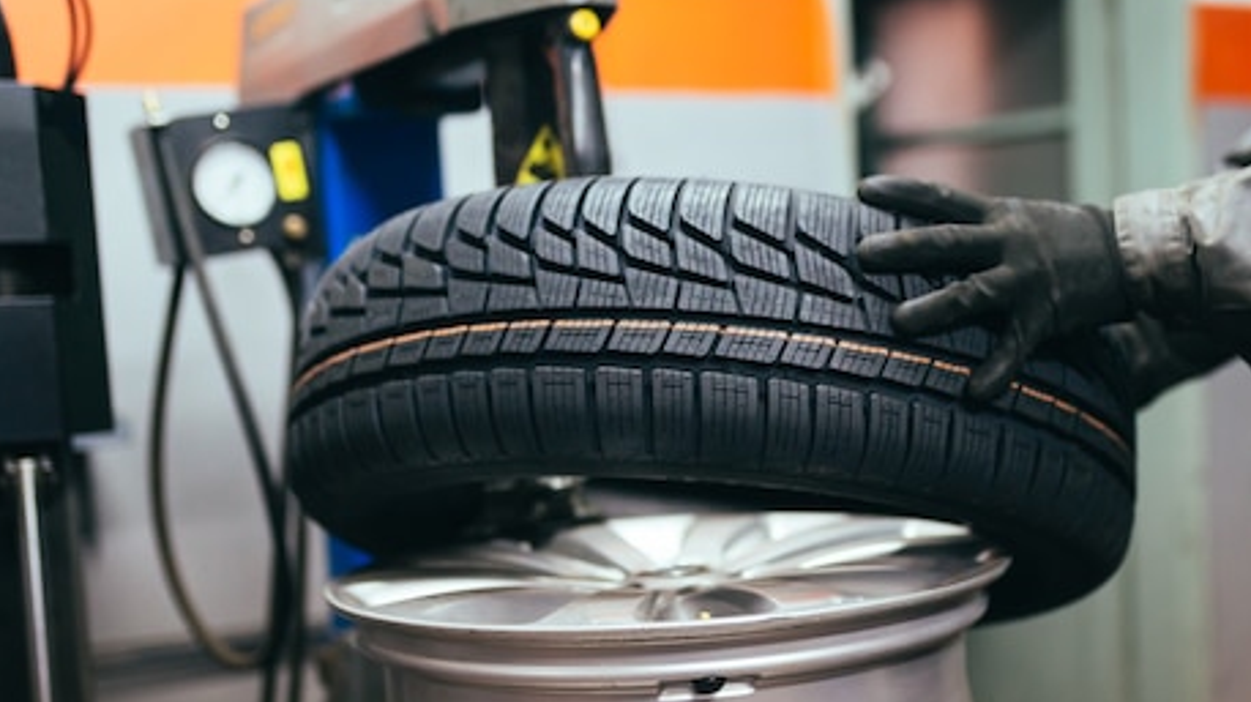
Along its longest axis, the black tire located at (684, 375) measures 0.57 meters.
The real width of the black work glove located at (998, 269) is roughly 0.14 meters.
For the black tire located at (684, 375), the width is 0.21 meters.
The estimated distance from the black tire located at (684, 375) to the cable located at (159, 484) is 0.99 meters.
